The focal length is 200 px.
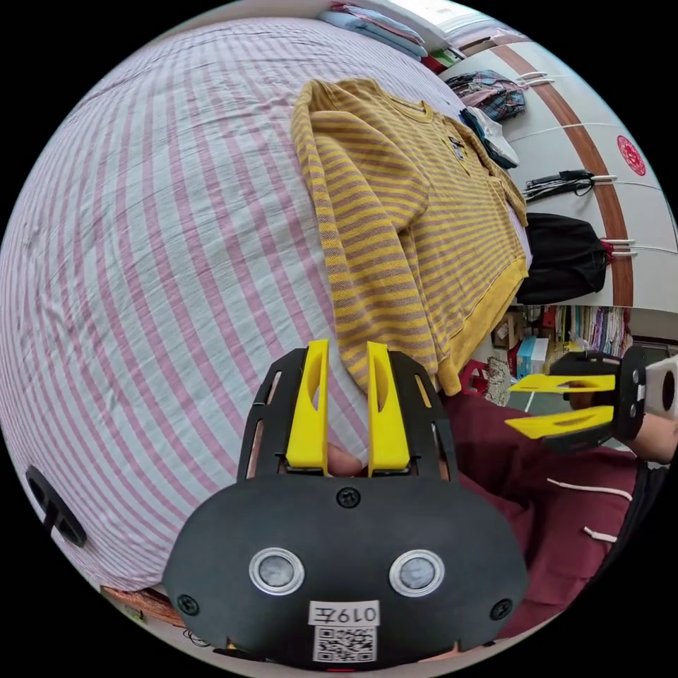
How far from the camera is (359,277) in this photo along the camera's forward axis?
18.6cm

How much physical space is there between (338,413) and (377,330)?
0.094m

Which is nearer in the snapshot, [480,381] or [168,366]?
[168,366]

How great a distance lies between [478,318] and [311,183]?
0.336 metres

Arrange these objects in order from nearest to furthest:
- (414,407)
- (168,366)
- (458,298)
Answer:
1. (414,407)
2. (168,366)
3. (458,298)

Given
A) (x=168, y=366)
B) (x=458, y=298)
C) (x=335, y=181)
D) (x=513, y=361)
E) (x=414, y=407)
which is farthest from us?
(x=513, y=361)

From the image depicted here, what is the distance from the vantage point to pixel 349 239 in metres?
0.179

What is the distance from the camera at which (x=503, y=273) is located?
37.0cm

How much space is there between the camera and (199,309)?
13.8 cm

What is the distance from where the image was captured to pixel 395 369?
9.9 centimetres

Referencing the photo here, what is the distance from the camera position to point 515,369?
4.504 ft

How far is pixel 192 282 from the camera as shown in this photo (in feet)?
0.435

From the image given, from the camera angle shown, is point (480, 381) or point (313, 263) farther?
point (480, 381)

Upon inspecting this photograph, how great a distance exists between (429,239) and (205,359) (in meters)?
0.295

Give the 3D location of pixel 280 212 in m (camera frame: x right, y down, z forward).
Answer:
(-0.060, -0.127, 0.162)

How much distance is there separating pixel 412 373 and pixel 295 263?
14.4 centimetres

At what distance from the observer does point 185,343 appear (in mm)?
133

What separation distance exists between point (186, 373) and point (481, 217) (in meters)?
0.585

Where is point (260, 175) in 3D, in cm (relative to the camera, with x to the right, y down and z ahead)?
(-8.2, -17.0, 14.7)

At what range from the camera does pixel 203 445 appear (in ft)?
0.448

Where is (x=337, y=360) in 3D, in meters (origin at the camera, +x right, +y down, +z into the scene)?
(-0.005, 0.016, 0.198)

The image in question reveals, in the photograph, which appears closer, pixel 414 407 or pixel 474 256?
pixel 414 407

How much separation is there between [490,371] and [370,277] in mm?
1225
